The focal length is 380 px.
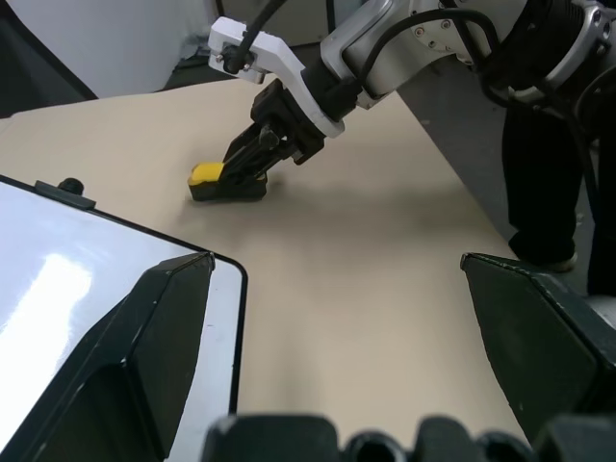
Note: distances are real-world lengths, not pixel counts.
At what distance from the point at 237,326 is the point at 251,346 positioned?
0.016 m

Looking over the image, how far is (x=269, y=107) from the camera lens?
0.922 feet

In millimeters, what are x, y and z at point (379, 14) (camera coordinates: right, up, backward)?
(46, 140, -240)

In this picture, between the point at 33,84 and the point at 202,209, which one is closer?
the point at 202,209

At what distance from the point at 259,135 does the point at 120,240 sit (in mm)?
135

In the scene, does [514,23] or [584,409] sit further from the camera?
[514,23]

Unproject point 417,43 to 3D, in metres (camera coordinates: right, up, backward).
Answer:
(0.072, 0.125, -0.247)

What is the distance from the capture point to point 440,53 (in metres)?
0.249

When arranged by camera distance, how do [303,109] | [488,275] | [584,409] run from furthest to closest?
[303,109] → [488,275] → [584,409]

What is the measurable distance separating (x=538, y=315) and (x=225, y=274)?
194mm

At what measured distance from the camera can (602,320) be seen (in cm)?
6.5

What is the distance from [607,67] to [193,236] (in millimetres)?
314

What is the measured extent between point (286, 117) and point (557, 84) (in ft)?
0.596

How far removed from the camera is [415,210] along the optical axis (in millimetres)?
308

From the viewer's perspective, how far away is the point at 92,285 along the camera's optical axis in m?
0.192

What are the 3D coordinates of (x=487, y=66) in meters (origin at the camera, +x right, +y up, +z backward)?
(0.117, 0.108, -0.243)

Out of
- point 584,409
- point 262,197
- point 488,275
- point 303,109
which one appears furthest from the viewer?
point 262,197

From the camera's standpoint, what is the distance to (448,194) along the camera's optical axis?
320 millimetres

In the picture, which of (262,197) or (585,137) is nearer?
(585,137)

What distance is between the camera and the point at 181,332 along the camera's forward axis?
0.256ft

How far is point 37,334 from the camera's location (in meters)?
0.164

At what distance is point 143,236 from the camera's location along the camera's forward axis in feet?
0.751

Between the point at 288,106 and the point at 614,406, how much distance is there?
260mm
